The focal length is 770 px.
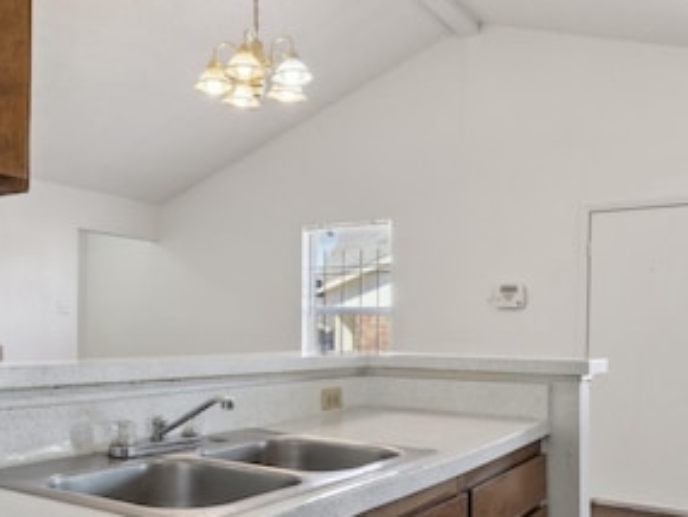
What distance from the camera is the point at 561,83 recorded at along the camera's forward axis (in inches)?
211

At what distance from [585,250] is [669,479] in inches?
60.9

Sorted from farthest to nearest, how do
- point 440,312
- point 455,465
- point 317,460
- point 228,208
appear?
point 228,208, point 440,312, point 317,460, point 455,465

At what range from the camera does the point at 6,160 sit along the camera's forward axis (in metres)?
1.06

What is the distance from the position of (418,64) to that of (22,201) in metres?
3.34

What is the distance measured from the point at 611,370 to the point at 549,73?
204cm

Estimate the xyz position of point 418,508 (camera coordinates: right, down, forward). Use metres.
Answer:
(0.15, 0.50, 1.51)

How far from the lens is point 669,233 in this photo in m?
4.93

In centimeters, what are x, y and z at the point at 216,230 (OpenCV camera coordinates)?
(-118, -24, 700)

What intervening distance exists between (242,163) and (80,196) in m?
1.44

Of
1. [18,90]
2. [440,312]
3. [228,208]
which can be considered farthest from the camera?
[228,208]

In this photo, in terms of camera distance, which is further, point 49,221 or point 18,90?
point 49,221

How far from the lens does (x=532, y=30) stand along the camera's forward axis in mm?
5484

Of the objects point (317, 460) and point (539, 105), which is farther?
point (539, 105)

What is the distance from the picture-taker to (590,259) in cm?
518

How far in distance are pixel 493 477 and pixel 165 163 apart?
17.4 ft

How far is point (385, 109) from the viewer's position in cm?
618

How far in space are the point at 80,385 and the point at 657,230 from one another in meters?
4.26

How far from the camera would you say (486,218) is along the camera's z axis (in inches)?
221

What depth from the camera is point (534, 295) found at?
5.37m

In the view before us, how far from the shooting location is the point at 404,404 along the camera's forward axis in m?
2.49

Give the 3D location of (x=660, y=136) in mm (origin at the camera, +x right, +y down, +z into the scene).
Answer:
(1969, -744, 5006)

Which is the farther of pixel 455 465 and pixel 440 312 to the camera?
pixel 440 312
